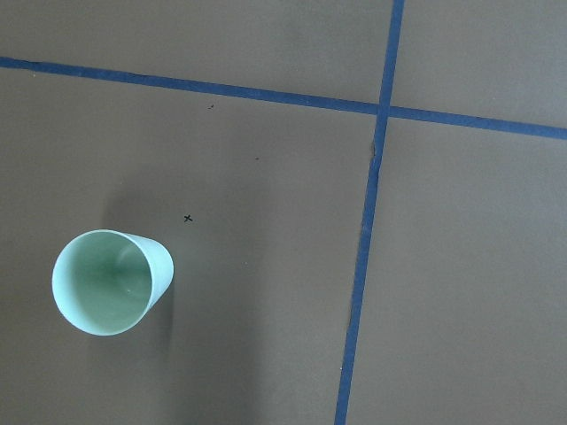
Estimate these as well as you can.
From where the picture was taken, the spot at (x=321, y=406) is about 37.7 cm away.
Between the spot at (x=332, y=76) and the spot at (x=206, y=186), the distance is 15.6 cm.
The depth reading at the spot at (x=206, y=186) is 38.3 cm.
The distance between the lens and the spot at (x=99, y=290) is 35.2 cm.
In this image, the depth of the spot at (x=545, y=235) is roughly 37.5 cm.
